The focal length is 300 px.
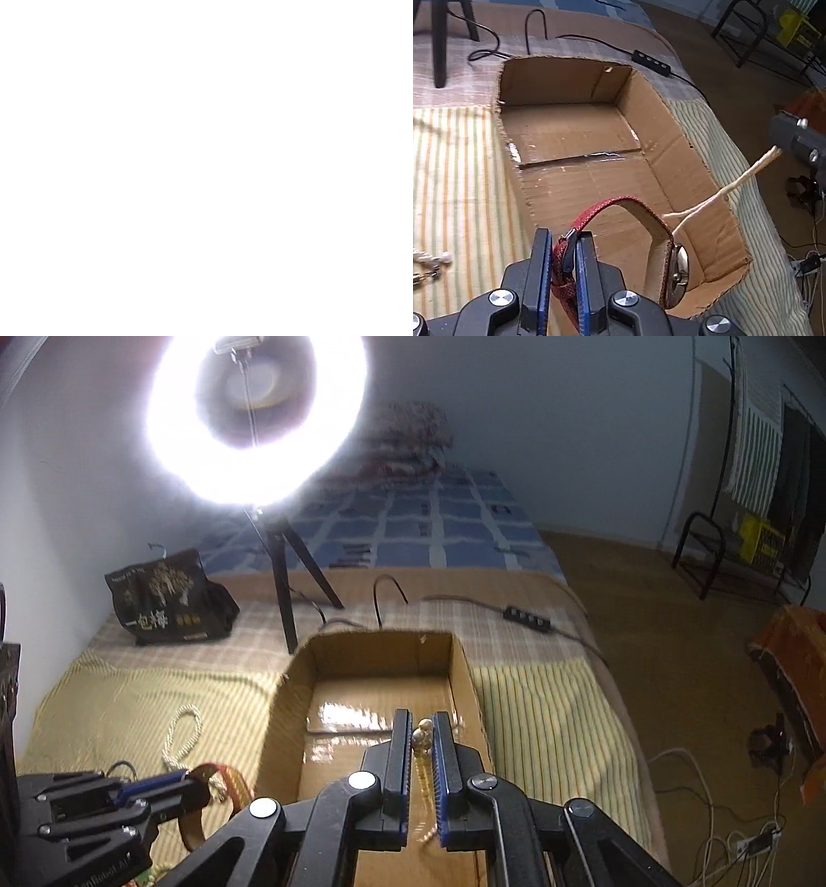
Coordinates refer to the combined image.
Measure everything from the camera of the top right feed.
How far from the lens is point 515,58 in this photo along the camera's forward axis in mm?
265

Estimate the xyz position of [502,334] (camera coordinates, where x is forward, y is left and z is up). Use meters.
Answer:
(0.066, 0.029, -0.044)

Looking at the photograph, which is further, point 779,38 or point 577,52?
point 779,38

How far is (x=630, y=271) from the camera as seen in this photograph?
253 millimetres

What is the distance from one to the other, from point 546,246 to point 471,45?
36.1 centimetres

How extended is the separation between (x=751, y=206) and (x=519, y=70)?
341mm

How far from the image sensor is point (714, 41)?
5.993 feet

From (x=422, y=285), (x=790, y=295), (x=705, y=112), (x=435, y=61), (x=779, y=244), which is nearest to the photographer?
(x=422, y=285)

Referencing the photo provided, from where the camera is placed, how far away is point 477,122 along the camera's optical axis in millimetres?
281

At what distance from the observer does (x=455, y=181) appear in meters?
0.236

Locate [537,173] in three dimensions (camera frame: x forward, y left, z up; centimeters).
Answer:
(27.3, 7.6, -0.5)

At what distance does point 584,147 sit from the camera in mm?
314

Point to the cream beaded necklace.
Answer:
(717, 197)

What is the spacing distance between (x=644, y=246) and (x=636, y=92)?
17.7cm

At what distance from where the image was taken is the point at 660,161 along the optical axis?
1.090 ft

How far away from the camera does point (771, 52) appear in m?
2.235

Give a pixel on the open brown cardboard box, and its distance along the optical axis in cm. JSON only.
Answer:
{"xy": [683, 147], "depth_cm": 30.9}

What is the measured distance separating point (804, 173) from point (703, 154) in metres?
1.217

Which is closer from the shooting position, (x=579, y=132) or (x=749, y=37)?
(x=579, y=132)

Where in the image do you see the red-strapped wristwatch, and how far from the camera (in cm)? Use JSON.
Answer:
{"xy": [667, 275], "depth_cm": 13.0}
